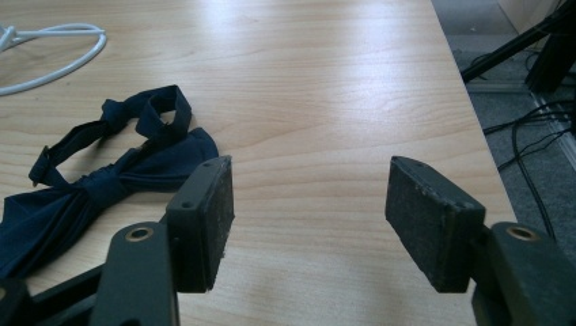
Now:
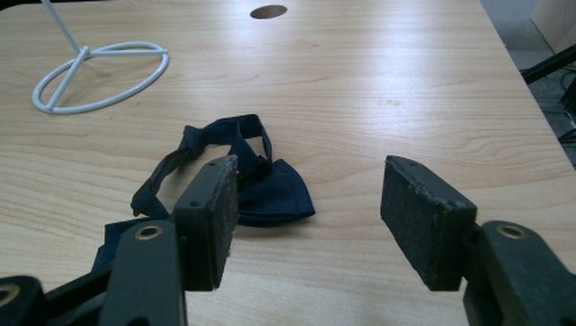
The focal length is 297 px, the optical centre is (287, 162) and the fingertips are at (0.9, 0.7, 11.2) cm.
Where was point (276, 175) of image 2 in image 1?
[188, 141]
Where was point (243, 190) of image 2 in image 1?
[151, 156]
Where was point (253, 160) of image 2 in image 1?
[158, 126]
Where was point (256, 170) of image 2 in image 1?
[165, 137]
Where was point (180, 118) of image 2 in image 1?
[108, 96]
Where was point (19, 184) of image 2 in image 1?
out of view
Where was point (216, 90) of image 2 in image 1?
[150, 67]
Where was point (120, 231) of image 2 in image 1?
[21, 203]
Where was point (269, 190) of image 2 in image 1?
[177, 156]
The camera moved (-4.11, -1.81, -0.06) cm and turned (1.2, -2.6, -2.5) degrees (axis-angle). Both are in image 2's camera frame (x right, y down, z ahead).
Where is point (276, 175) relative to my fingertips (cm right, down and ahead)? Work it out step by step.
Match in image 1: (188, 141)
Lens distortion: small
With the camera's turn undone = (188, 141) rotated by (-1.2, 2.6, 2.5) degrees = (204, 144)
Disparity in x = 204 - 276 = -72 px
Pixels from centre = 204 - 287 = -83 px
Depth = (focal length × move right - pixels from centre × move ahead) / disparity = (297 × (-4.11) - (-83) × (-0.06)) / (-72) = (-1220.67 - 4.98) / (-72) = -1225.65 / (-72) = 17.0 cm
Right of the camera = (x - centre x) × depth / focal length = (276 - 287) × 17.0 / 297 = -0.6 cm
Down from the camera = (y - centre y) × depth / focal length = (175 - 162) × 17.0 / 297 = 0.7 cm
Offset = (right, down, depth) - fingertips = (-0.6, 0.7, 17.0) - (0.9, 0.7, 11.2) = (-1.5, 0.0, 5.8) cm
Would closing now pinch that exact spot? no
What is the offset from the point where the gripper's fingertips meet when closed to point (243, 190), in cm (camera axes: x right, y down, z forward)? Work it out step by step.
Match in image 1: (151, 156)
Lens distortion: small
With the camera's turn undone = (151, 156) rotated by (-1.2, 2.6, 2.5) degrees = (167, 157)
Disparity in x = 167 - 243 = -76 px
Pixels from centre = 167 - 287 = -120 px
Depth = (focal length × move right - pixels from centre × move ahead) / disparity = (297 × (-4.11) - (-120) × (-0.06)) / (-76) = (-1220.67 - 7.2) / (-76) = -1227.87 / (-76) = 16.2 cm
Right of the camera = (x - centre x) × depth / focal length = (243 - 287) × 16.2 / 297 = -2.4 cm
Down from the camera = (y - centre y) × depth / focal length = (190 - 162) × 16.2 / 297 = 1.5 cm
Offset = (right, down, depth) - fingertips = (-2.4, 1.5, 16.2) - (0.9, 0.7, 11.2) = (-3.3, 0.8, 5.0) cm
Would closing now pinch that exact spot? no
